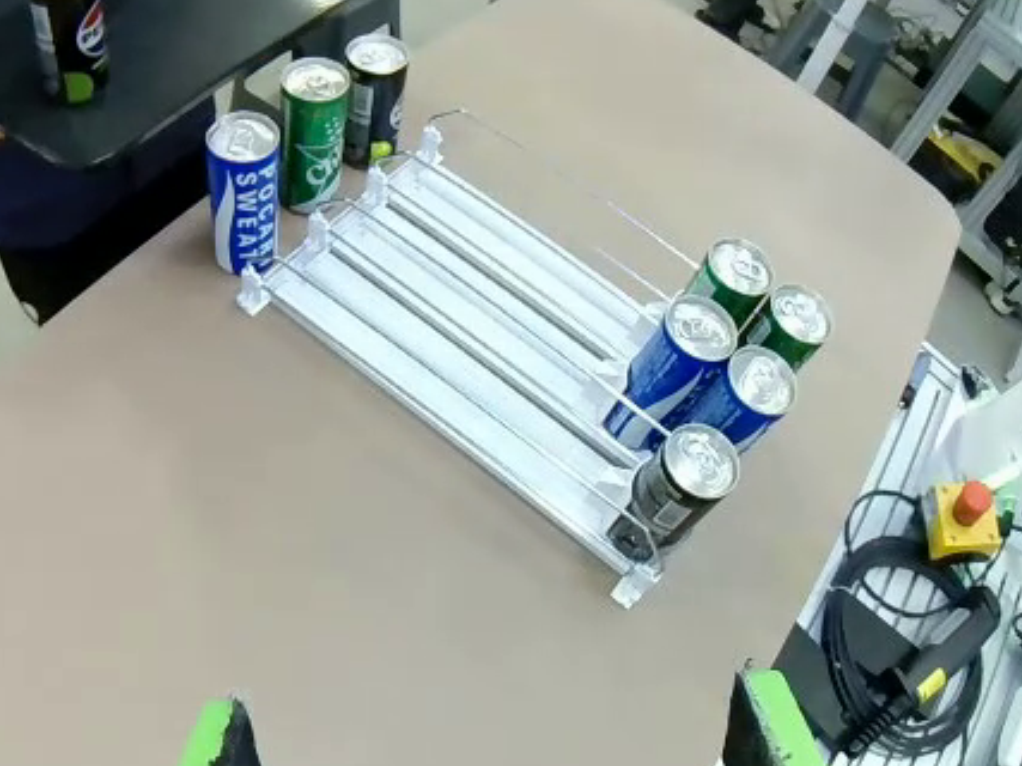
<question>Is the blue can at (242, 140) less than 20 mm wide? Return a boolean.</question>
<answer>false</answer>
<question>From the green can at (317, 84) to the blue can at (242, 140): what is the 3D move in camera-relative left/right, up/down and forward/back? Report lengths in millimetres.</question>
<answer>48 mm left, 55 mm down and 29 mm back</answer>
